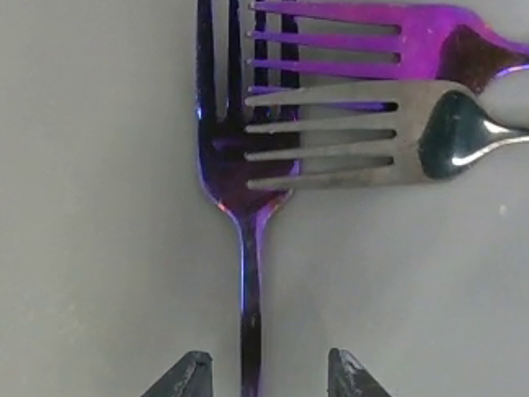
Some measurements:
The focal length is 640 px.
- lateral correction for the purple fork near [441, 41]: Right.
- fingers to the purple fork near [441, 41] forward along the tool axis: 5.3 centimetres.
